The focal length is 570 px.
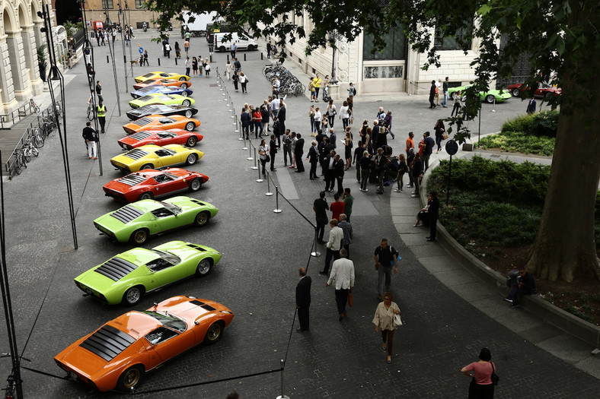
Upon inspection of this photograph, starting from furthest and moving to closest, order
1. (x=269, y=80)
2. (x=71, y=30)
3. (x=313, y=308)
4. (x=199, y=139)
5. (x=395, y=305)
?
(x=71, y=30)
(x=269, y=80)
(x=199, y=139)
(x=313, y=308)
(x=395, y=305)

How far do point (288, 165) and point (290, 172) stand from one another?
106 centimetres

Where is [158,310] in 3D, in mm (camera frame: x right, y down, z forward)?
(-2772, 2182, 11242)

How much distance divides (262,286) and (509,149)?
14.9m

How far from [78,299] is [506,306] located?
30.9 ft

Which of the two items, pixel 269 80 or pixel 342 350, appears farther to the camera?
pixel 269 80

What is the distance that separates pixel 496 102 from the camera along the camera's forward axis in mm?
34531

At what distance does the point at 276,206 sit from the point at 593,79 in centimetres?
983

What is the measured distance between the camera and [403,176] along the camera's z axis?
22.1 m

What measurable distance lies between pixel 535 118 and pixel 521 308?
15.8 metres

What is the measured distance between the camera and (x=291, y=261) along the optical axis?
1447cm

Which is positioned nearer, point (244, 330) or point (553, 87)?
point (244, 330)

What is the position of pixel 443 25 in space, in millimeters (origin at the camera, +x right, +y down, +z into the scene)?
(3866, -4697, 15430)

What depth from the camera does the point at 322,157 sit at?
2091 cm

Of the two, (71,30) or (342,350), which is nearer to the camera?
(342,350)

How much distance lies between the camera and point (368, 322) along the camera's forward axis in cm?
1177

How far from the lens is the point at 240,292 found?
12992 millimetres

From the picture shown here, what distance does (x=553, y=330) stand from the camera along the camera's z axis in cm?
1145

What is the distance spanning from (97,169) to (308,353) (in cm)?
1449

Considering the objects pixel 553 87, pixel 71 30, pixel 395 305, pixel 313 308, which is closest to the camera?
pixel 395 305

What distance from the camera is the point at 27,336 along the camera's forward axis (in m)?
11.3

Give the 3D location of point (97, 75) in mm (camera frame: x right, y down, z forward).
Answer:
(-15407, -9459, 43656)

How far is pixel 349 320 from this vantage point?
11867 mm
